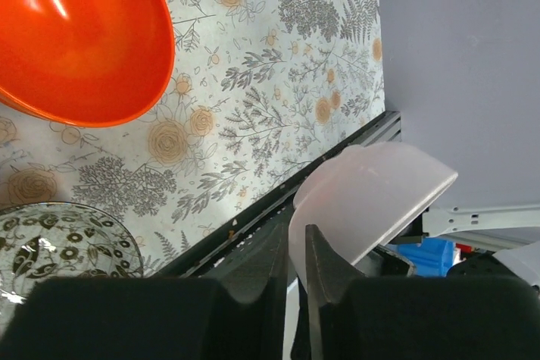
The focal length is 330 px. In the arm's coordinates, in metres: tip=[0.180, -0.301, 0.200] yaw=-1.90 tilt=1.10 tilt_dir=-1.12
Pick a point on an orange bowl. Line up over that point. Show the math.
Orange bowl: pixel (77, 57)
Spot straight below the gripper: (106, 181)
Gap right in the picture ~ -0.030 m
Gap up in the picture ~ 0.084 m
Picture right, in the arm's axes = (cos(yaw), sin(yaw)) = (cos(-1.90), sin(-1.90)) = (-0.323, -0.946)
Picture up, in the arm's axes = (-sin(yaw), cos(yaw)) = (0.946, -0.323)
Move = gap right * picture right + gap up * picture up = -0.030 * (-0.323, -0.946) + 0.084 * (0.946, -0.323) = (0.089, 0.001) m
Goal = tip + move = (0.180, -0.301) + (0.089, 0.001) = (0.269, -0.300) m
Length of the move = sqrt(0.089**2 + 0.001**2) = 0.089 m
Lined up to begin with (within 0.02 m)? 0.089 >= 0.02, so no
